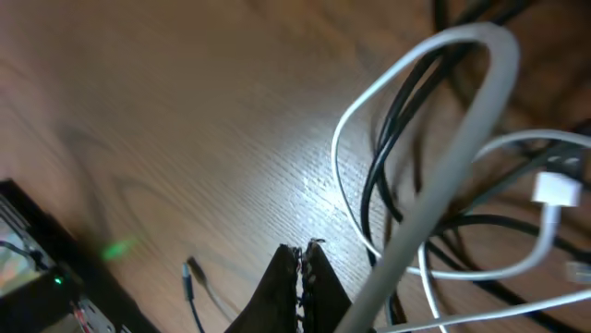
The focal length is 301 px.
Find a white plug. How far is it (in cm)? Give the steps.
Position in the image: (557, 190)
Edges: (554, 205), (560, 174)
Size in the image = √((560 - 554)² + (205 - 174)²) = 32 px
Physical size ≈ 1.5 cm
Distance = focal length × physical size / size in the image = 301 × 1.5 / 32 = 14.1 cm
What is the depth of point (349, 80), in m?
0.173
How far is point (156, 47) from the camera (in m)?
0.237
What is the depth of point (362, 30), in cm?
16.2
